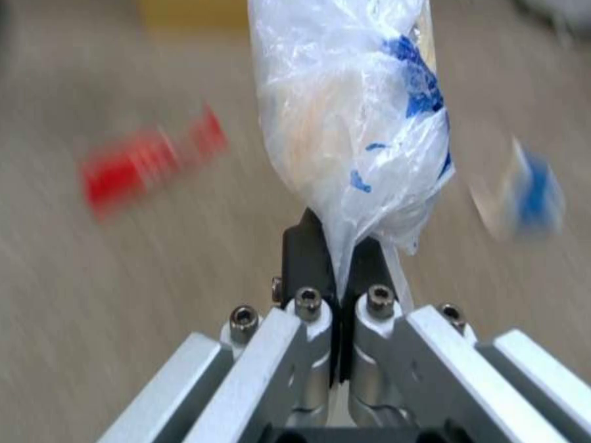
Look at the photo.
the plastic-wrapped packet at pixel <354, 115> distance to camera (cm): 11.8
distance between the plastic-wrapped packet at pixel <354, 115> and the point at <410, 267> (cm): 35.1
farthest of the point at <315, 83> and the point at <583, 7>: point at <583, 7>
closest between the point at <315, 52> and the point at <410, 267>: point at <315, 52>
